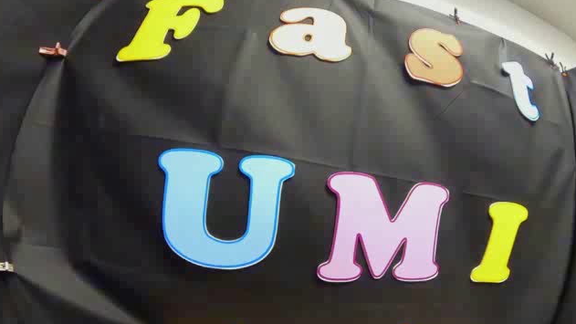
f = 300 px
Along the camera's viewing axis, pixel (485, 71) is 0.808 m out.
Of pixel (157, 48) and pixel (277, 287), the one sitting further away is pixel (157, 48).
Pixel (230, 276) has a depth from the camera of 0.671 m.
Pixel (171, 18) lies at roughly 0.845 m from the camera.
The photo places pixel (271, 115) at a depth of 0.754 m.
